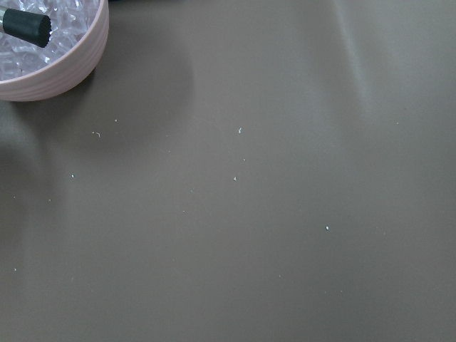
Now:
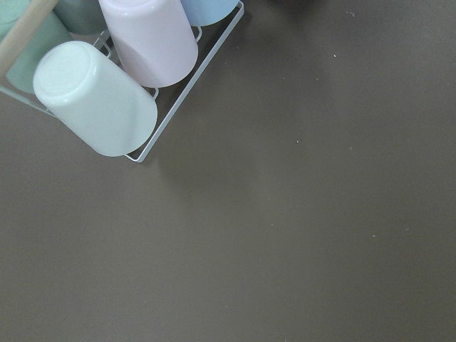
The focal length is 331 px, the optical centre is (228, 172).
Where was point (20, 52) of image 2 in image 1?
out of view
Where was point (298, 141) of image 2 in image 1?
[15, 269]
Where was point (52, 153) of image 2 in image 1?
out of view
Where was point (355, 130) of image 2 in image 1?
[79, 258]
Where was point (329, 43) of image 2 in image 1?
[69, 163]
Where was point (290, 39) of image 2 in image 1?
[30, 156]
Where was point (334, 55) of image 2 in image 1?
[72, 176]
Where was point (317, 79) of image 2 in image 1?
[49, 200]
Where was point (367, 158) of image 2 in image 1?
[86, 292]
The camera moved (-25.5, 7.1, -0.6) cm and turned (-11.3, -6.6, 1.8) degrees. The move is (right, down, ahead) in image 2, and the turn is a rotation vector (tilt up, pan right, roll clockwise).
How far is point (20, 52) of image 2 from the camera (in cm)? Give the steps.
In image 1: out of view, so can't triangulate
Depth by eye ≈ 25.1 cm
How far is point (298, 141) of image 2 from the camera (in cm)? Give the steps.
In image 1: (15, 269)
Lens distortion: small
Corrected for the turn = (15, 269) rotated by (11.3, 6.6, -1.8) degrees = (74, 203)
Disparity in x = 74 - 298 = -224 px
Pixels from centre = 74 - 228 = -154 px
Depth = (focal length × move right - pixels from centre × move ahead) / disparity = (331 × (-25.5) - (-154) × (-0.6)) / (-224) = (-8440.5 - 92.4) / (-224) = -8532.9 / (-224) = 38.1 cm
